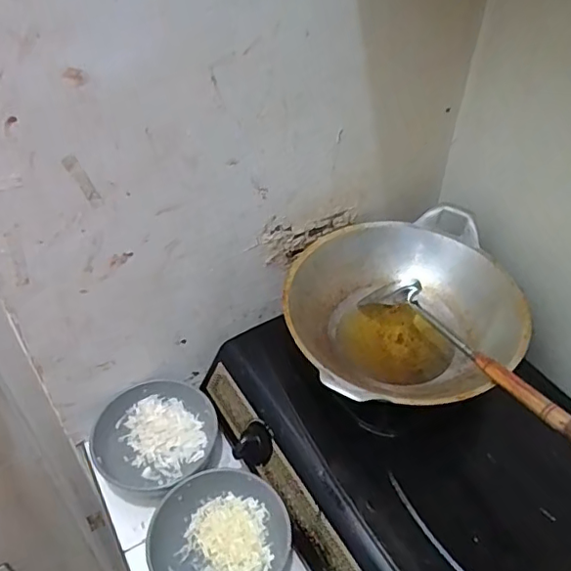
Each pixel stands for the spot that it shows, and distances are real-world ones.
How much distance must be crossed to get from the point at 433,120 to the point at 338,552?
0.56 metres

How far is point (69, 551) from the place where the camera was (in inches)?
43.54

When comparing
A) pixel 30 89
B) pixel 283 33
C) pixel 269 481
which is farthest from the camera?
pixel 269 481

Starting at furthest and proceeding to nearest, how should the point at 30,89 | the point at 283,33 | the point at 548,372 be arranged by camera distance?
the point at 548,372, the point at 283,33, the point at 30,89

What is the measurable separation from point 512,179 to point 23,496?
92.5 cm

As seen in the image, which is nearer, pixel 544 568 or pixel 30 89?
pixel 30 89

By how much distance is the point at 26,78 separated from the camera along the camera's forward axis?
1.555 ft

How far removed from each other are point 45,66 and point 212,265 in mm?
306

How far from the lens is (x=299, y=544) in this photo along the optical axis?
646 mm

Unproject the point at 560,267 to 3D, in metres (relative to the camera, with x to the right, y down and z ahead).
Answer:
(0.362, -0.024, 0.731)

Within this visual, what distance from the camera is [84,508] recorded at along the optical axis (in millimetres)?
1031

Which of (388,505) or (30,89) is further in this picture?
(388,505)

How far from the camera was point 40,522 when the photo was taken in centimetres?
101.4

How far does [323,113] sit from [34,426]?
62.6 centimetres

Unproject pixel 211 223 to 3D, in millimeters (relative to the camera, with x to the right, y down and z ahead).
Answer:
(-89, -75, 669)

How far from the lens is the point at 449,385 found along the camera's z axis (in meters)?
0.65

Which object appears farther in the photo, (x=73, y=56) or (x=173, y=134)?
(x=173, y=134)

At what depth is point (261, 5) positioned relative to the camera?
531mm

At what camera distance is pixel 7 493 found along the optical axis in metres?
0.92

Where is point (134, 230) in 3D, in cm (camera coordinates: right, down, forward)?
(-16.9, -6.2, 62.1)

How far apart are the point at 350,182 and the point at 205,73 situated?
0.27m

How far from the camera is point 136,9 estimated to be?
1.567ft

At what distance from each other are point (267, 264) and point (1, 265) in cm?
33.4
